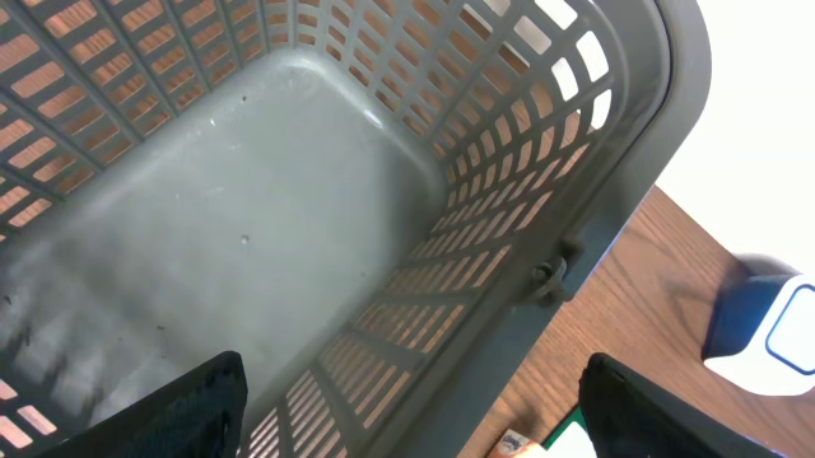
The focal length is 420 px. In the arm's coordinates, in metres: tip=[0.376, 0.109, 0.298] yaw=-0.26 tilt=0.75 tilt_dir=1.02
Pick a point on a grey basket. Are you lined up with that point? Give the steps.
Grey basket: pixel (349, 228)
Going straight down, the gripper lands at: (324, 347)
Error right in the image ≈ 0.017 m
Error up in the image ≈ 0.107 m
Image right, in the arm's axes = (cos(yaw), sin(yaw)) = (cos(-0.26), sin(-0.26)) = (0.966, -0.257)
Image up, in the arm's axes = (-sin(yaw), cos(yaw)) = (0.257, 0.966)
Move = error right · image right + error up · image up = 0.017 · (0.966, -0.257) + 0.107 · (0.257, 0.966) = (0.044, 0.099) m
New position = tip + move = (0.376, 0.109) + (0.044, 0.099) = (0.420, 0.208) m
Distance to move = √(0.044² + 0.099²) = 0.108 m
Lined up (within 0.02 m)? 0.108 ≥ 0.02, so no
